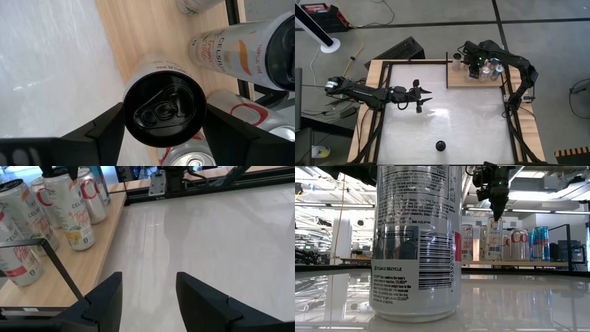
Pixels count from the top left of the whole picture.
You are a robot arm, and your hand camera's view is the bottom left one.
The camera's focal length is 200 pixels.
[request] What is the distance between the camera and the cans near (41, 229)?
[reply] approximately 385 mm
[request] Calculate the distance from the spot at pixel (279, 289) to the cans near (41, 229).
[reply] approximately 432 mm
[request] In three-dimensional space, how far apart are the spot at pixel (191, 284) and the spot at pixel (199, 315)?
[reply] approximately 15 mm
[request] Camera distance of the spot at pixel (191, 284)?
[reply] approximately 90 mm
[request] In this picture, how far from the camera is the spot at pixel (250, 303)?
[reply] approximately 317 mm
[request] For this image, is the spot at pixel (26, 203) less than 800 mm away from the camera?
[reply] yes
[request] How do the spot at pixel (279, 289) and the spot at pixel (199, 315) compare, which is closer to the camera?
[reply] the spot at pixel (199, 315)
